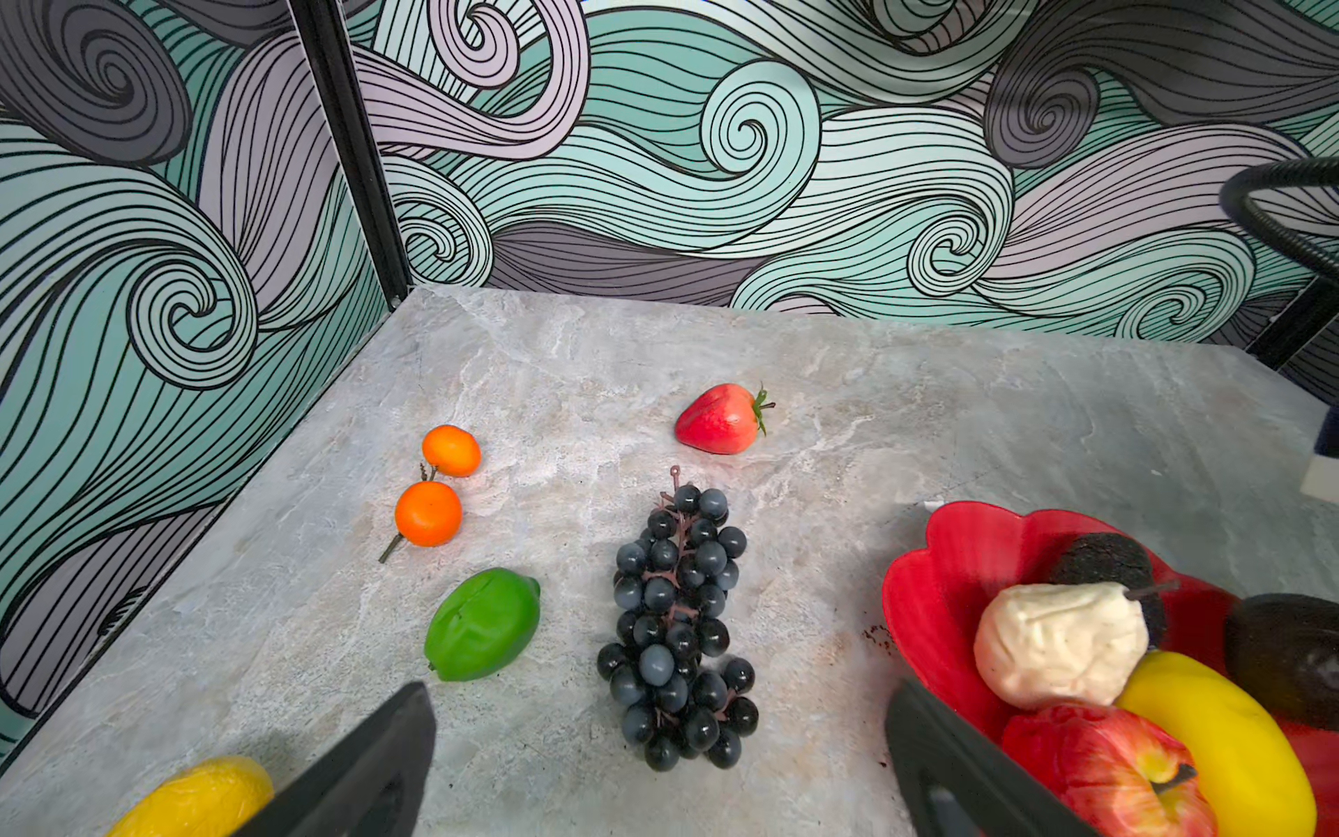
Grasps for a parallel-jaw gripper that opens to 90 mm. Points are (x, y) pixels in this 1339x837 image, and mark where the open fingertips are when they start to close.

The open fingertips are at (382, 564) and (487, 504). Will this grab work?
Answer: Yes

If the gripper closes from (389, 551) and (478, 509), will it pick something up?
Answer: Yes

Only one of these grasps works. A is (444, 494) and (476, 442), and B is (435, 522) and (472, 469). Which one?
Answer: A

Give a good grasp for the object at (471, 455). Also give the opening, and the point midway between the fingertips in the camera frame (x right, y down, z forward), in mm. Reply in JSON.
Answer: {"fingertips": [[418, 472], [488, 475]], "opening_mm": 55, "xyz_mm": [-166, 35, 376]}

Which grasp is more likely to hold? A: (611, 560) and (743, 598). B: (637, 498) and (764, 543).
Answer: A

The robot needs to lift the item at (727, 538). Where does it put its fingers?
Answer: [[596, 605], [742, 640]]

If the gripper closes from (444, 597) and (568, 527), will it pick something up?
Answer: No

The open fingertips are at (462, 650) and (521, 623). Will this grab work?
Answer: No

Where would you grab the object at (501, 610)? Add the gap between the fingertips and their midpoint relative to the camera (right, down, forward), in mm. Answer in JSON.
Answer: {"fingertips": [[425, 699], [549, 579]], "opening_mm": 90, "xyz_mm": [-102, 118, 286]}

